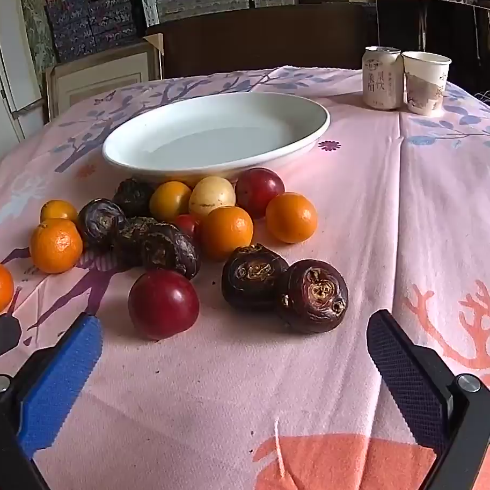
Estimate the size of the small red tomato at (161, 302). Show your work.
Actual size: about 3.8 cm
Endpoints: (149, 272), (175, 334)
Apparent size = sqrt((175 - 149)^2 + (334 - 272)^2) = 67 px
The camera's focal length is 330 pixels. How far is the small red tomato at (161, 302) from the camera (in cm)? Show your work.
Distance from the camera = focal length * actual size / apparent size = 330 * 3.8 / 67 = 18.7 cm
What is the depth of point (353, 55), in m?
1.073
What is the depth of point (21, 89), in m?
1.264
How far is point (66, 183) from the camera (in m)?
0.377
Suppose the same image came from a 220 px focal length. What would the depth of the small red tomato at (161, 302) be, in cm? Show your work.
Distance from the camera = focal length * actual size / apparent size = 220 * 3.8 / 67 = 12.5 cm
